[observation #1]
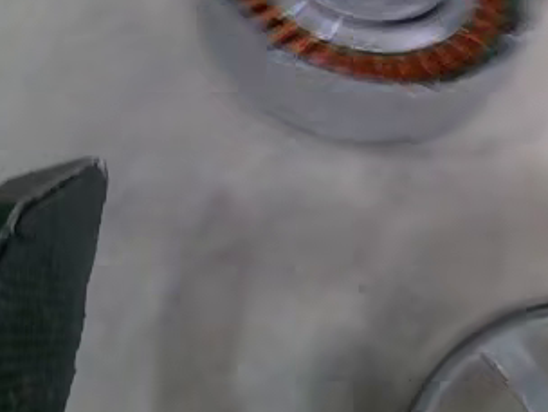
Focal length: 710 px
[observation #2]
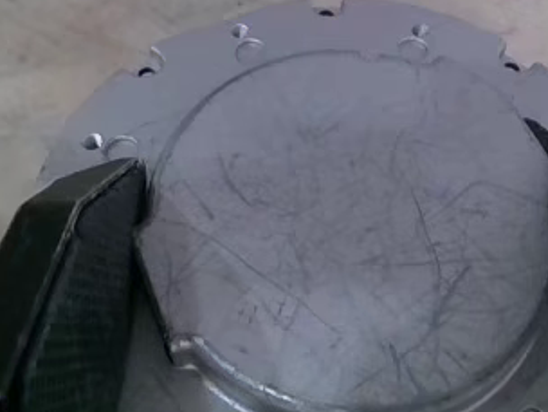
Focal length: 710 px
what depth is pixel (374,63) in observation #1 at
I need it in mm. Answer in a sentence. From where the picture was taken, pixel (374,63) in observation #1 is about 165 millimetres away.
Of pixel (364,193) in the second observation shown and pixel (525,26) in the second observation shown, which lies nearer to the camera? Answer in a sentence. Of pixel (364,193) in the second observation shown and pixel (525,26) in the second observation shown, the lower depth value goes to pixel (364,193) in the second observation shown.
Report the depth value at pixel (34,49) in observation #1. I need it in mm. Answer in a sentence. The range from the camera to pixel (34,49) in observation #1 is 175 millimetres.
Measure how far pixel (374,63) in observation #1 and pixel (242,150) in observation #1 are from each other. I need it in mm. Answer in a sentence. In the real scene, pixel (374,63) in observation #1 and pixel (242,150) in observation #1 are separated by 37 millimetres, point to point.
